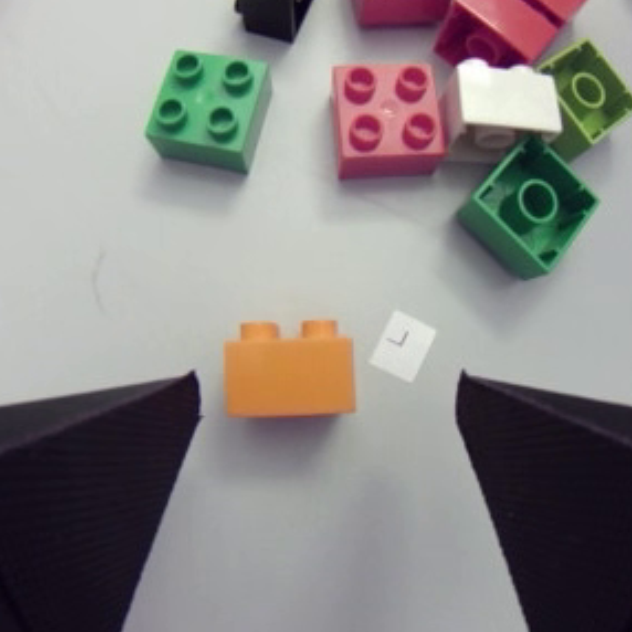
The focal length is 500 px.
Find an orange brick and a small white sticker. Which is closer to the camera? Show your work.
Orange brick: at (286, 372), depth ≈ 11.8 cm
Small white sticker: at (403, 348), depth ≈ 15.2 cm
Depths: 11.8 < 15.2
Closer: orange brick
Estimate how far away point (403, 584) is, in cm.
13.9
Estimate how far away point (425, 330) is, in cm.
15.3
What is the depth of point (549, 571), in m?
0.066
